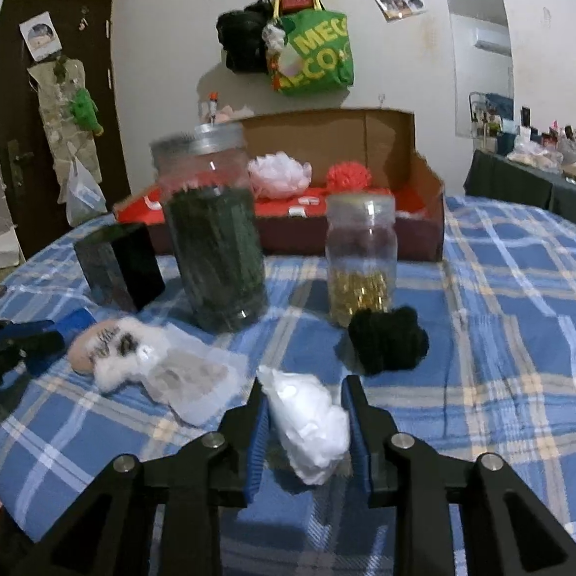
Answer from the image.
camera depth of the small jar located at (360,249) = 164 mm
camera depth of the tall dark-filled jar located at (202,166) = 137 mm
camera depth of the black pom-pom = 147 mm
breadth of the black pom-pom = 40 mm
